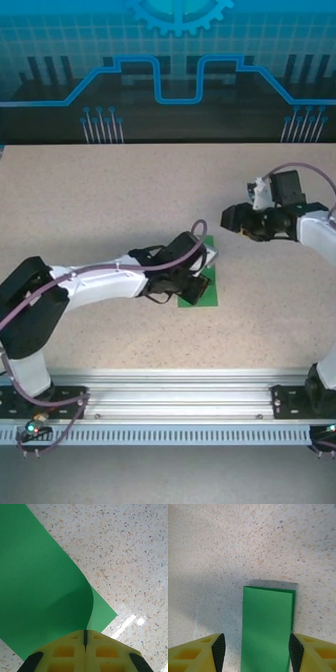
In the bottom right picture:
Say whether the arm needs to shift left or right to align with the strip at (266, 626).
right
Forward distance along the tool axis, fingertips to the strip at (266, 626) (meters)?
0.096 m
